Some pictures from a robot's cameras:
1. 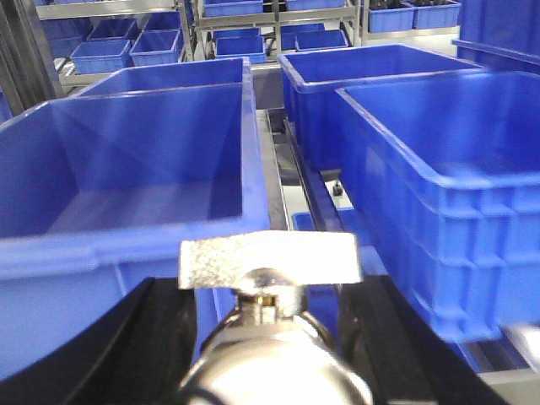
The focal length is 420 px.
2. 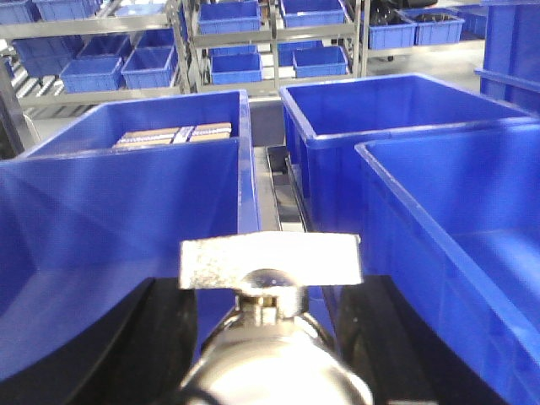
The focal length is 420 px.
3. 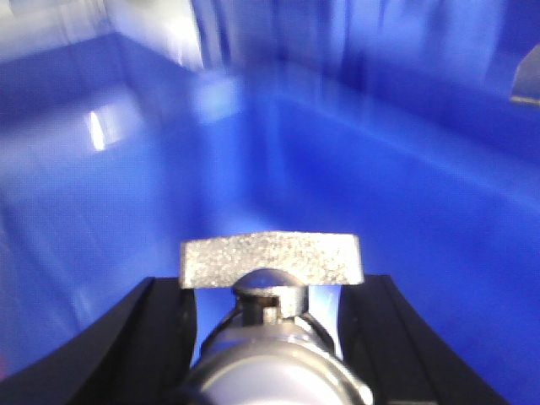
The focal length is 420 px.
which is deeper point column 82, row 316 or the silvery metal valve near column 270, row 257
The more distant is point column 82, row 316.
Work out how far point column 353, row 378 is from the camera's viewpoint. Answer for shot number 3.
It's about 7.9 centimeters away.
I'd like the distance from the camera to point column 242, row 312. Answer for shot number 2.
I'd estimate 10.3 centimeters.
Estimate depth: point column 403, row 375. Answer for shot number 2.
7.4 centimeters from the camera.
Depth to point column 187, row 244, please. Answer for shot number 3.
11.1 centimeters.
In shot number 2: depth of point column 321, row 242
Roughly 10.6 centimeters from the viewpoint.
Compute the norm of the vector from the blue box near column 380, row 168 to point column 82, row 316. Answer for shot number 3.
~31.3 centimeters
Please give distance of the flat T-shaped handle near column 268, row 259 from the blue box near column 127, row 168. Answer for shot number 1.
Best guess: 65.9 centimeters.
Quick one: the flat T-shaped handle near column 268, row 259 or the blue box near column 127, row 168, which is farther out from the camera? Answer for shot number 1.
I'd go with the blue box.
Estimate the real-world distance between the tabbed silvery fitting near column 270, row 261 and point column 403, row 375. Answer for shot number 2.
4.1 centimeters or so.
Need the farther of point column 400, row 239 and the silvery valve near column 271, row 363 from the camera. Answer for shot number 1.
Point column 400, row 239, by depth.
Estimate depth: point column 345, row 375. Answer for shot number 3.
The depth is 7.8 centimeters.
